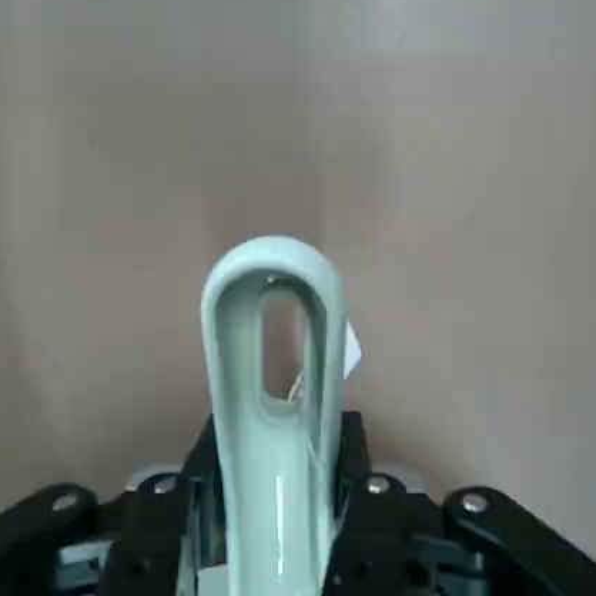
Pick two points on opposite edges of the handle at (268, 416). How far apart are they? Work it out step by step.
True size ≈ 3.2 cm
Endpoints: (214, 416), (340, 416)
Size in pixels = 340 - 214 = 126 px
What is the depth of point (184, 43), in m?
0.239
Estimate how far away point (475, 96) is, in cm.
23.6
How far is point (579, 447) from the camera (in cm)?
24.9
